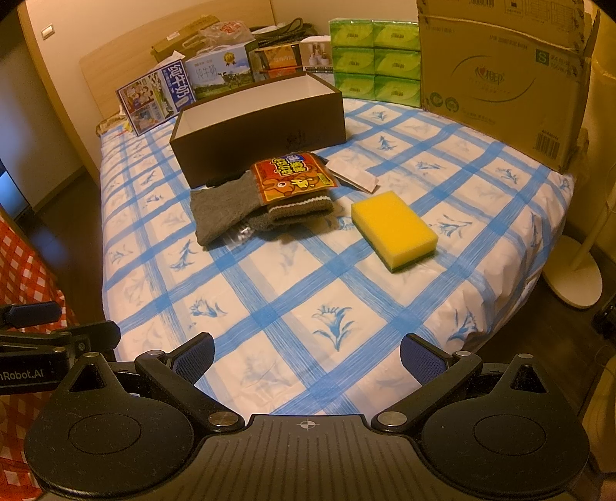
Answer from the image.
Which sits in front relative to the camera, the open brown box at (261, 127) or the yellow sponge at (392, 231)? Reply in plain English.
the yellow sponge
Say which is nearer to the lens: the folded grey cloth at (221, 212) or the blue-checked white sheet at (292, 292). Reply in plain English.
The blue-checked white sheet is closest.
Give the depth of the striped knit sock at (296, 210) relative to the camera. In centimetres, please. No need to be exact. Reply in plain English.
Approximately 37 centimeters.
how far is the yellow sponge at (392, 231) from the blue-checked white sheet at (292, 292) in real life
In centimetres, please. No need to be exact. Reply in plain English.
Roughly 15 centimeters.
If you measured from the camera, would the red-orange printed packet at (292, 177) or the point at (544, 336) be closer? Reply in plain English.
Looks like the red-orange printed packet at (292, 177).
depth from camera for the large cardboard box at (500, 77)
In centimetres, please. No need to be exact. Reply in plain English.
40 centimeters, roughly.
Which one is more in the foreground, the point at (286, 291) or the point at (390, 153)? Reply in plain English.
The point at (286, 291) is closest.
